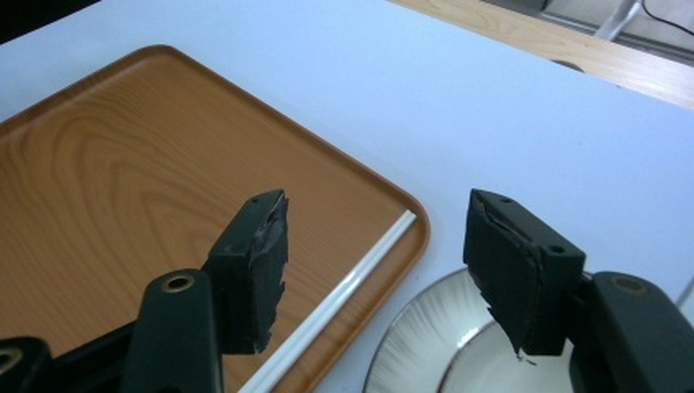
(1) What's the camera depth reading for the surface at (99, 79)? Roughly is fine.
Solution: 37 centimeters.
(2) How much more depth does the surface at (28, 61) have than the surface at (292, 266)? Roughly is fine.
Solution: 17 centimeters.
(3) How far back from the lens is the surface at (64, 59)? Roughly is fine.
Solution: 41 centimeters.
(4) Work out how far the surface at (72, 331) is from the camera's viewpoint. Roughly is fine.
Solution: 23 centimeters.
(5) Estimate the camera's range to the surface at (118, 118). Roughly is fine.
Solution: 34 centimeters.
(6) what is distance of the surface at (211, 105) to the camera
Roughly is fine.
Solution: 34 centimeters.
